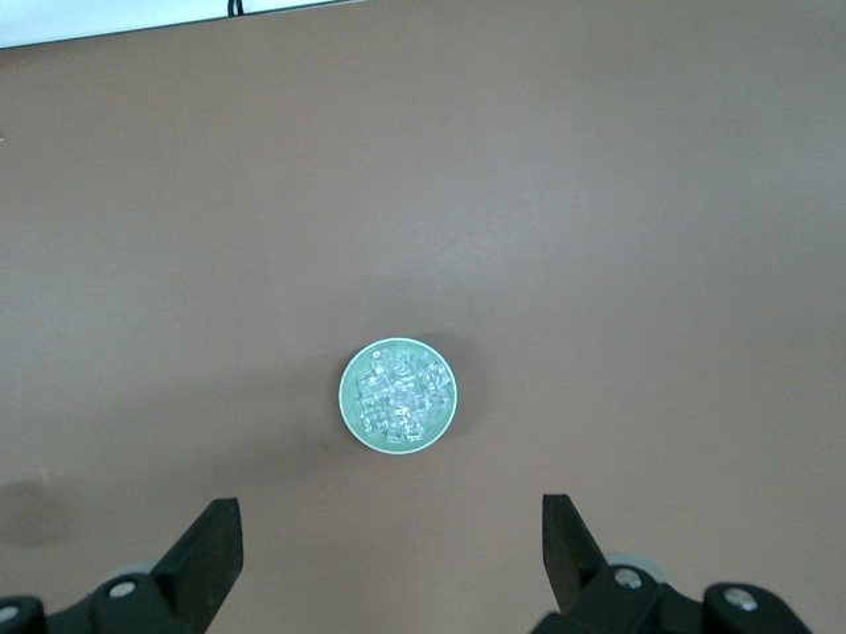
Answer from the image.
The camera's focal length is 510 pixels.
the green bowl at x=348, y=395 how wide
Use millimetres. 138 millimeters
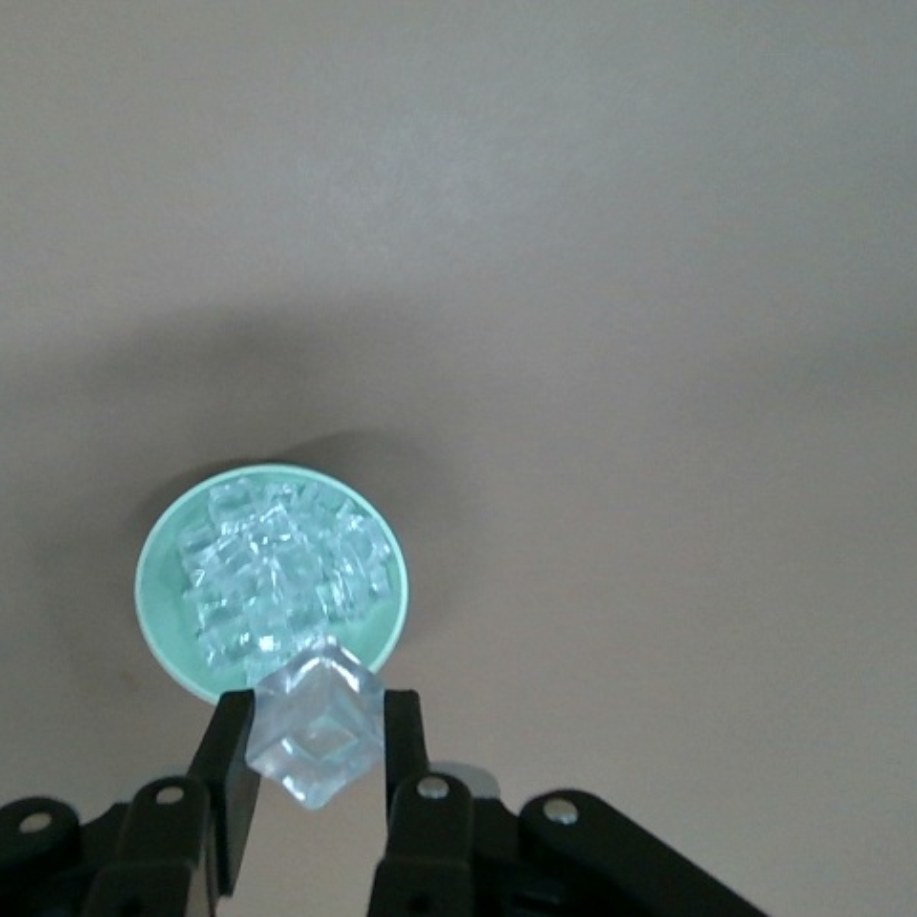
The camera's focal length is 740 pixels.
the ice at x=318, y=725 how wide
Use millimetres. 32 millimeters
